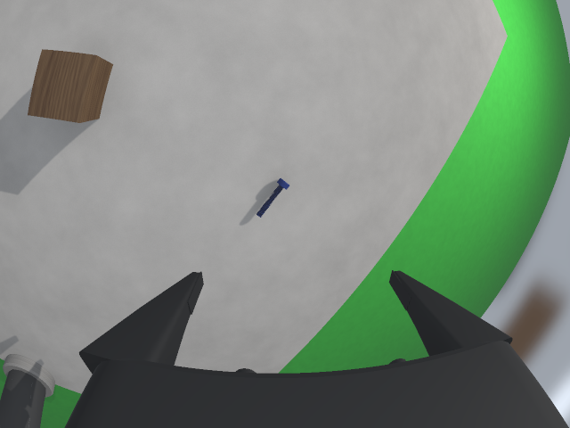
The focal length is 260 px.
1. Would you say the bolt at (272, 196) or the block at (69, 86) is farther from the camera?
Looking at the bolt at (272, 196) and the block at (69, 86), the one further back is the bolt.
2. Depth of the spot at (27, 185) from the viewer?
In camera coordinates, the spot at (27, 185) has a depth of 14.9 centimetres.
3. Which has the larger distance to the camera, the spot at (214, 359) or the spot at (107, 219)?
Between the spot at (214, 359) and the spot at (107, 219), the more distant from the lens is the spot at (214, 359).
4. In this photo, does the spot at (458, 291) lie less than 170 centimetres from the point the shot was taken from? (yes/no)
No.
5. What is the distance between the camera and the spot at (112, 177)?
The camera's distance to the spot at (112, 177) comes out to 18.3 centimetres.
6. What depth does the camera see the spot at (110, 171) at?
The estimated depth of the spot at (110, 171) from the camera is 18.1 centimetres.
